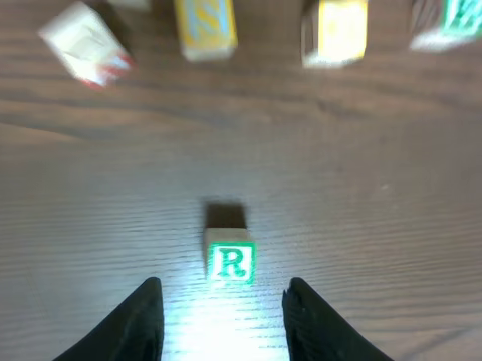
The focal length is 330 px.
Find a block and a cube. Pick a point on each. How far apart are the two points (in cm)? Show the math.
Block: at (204, 15), depth ≈ 18.2 cm
Cube: at (79, 38), depth ≈ 17.6 cm
Difference across the image ≈ 6.9 cm
Depth difference = 18.2 - 17.6 = 0.6 cm
Distance = √(difference across the image² + depth difference²) = √(6.9² + 0.6²) = 6.9 cm
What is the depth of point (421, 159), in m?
0.243
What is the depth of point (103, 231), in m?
0.222
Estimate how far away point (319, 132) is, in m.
0.231
